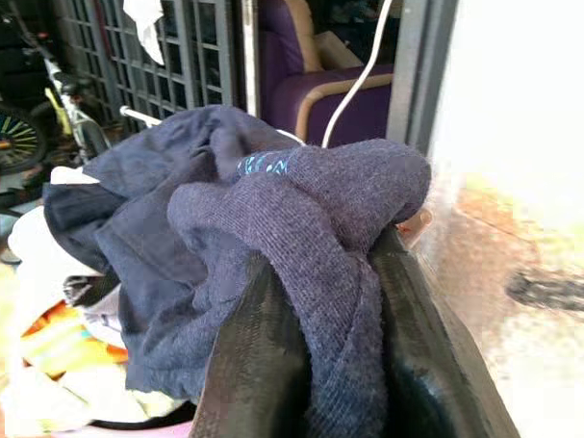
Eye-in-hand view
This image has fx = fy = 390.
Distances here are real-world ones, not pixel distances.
### For the log: distance between point (40, 340) and point (225, 29)? Round it.
111 centimeters

### point (310, 385) vs point (225, 29), which is further away
point (225, 29)

### distance camera point (358, 270)
Round it.
7 centimeters

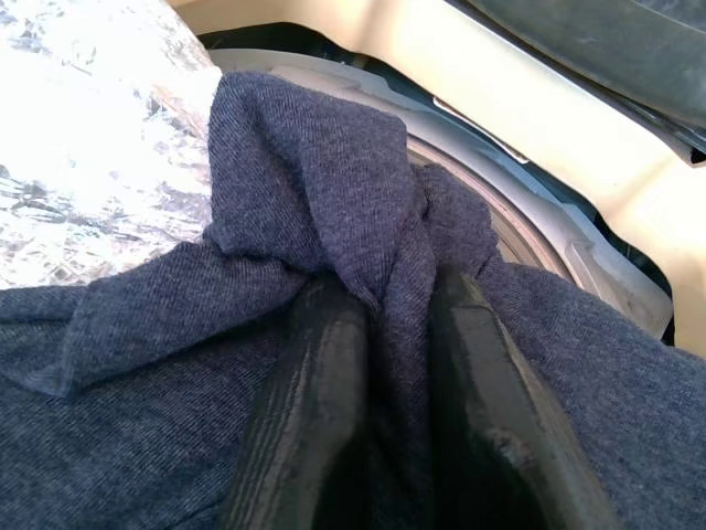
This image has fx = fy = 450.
### For the log: distance between point (631, 292) and point (655, 452)? Round it.
31 centimeters

### point (256, 310) vs point (640, 233), which is further away
point (640, 233)

### distance camera point (655, 452)
Round it.
8 centimeters

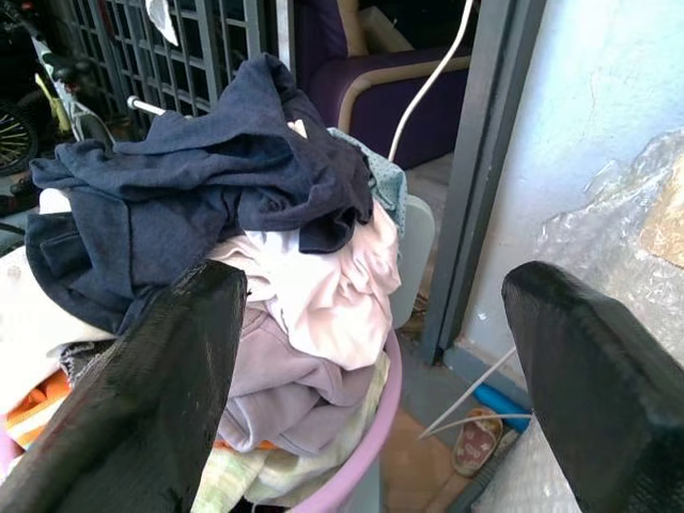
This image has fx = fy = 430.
### For the log: distance between point (343, 204) and point (241, 315)? Round it.
17 centimeters

### point (241, 315) vs point (338, 429), which is further away
point (338, 429)

### distance camera point (17, 386)
Round it.
28 centimeters

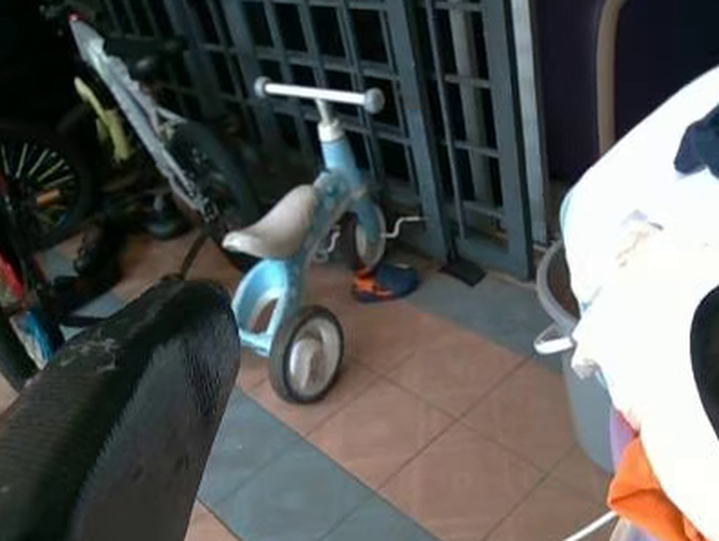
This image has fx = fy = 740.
### For the log: distance between point (388, 10) and point (261, 314)? Round it.
61 centimeters

### point (672, 438) vs point (277, 423), which is further away
point (277, 423)

### distance camera point (261, 347)
Round it.
135 centimeters

